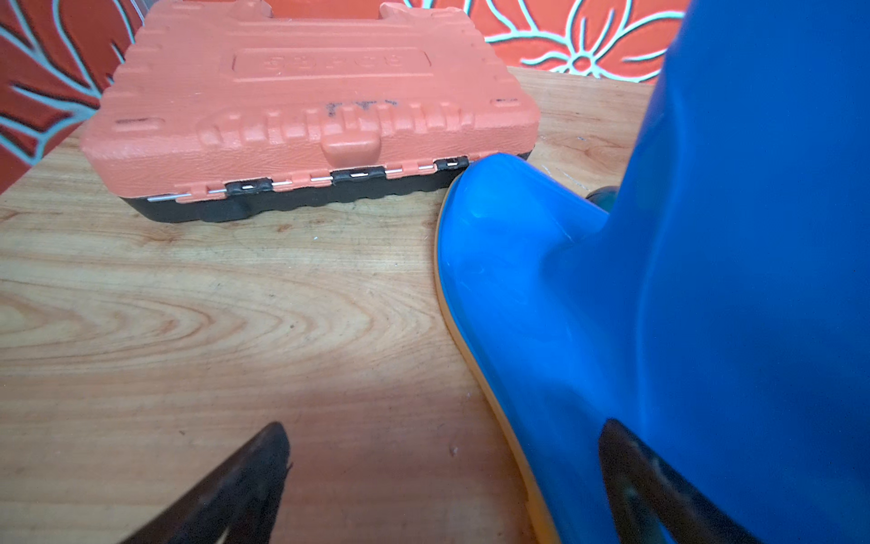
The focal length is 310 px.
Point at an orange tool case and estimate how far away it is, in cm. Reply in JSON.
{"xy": [255, 114], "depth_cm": 17.2}
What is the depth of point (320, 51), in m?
0.220
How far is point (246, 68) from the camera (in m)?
0.196
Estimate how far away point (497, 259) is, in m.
0.182
